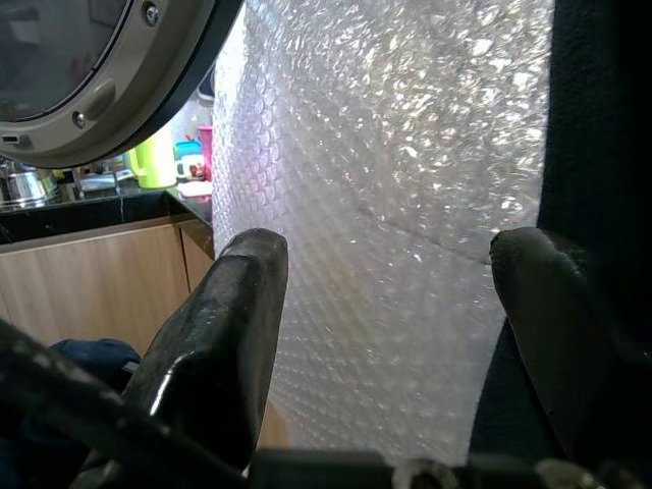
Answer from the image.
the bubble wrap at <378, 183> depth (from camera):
14 cm
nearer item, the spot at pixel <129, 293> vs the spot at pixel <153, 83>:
the spot at pixel <153, 83>
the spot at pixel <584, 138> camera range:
10 cm
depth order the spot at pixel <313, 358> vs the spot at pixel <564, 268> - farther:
the spot at pixel <313, 358>
